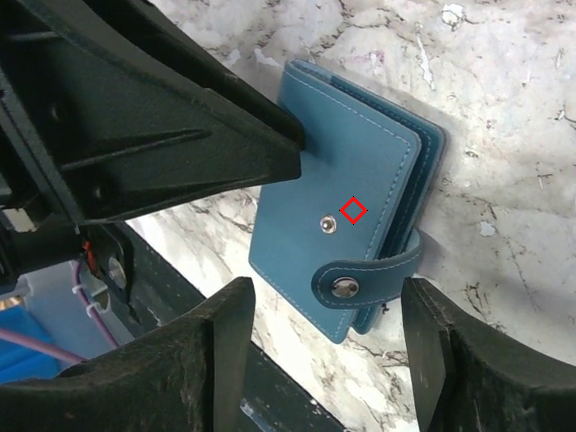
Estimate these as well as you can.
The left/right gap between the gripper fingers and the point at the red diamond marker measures 0.8 cm to the right.
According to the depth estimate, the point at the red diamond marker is 17.3 cm from the camera.
